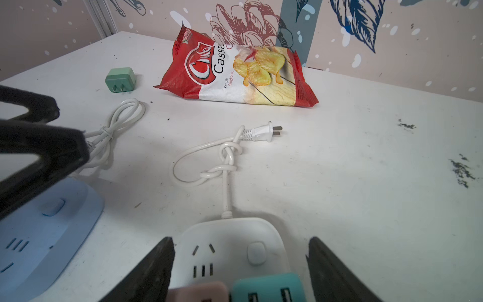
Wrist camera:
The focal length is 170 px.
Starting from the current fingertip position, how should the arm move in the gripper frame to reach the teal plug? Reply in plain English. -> Estimate: 15 millimeters to the right, 20 millimeters down and 11 millimeters back.
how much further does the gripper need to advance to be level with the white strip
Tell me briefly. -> About 45 millimeters.
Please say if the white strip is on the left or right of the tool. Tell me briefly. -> Looks like left.
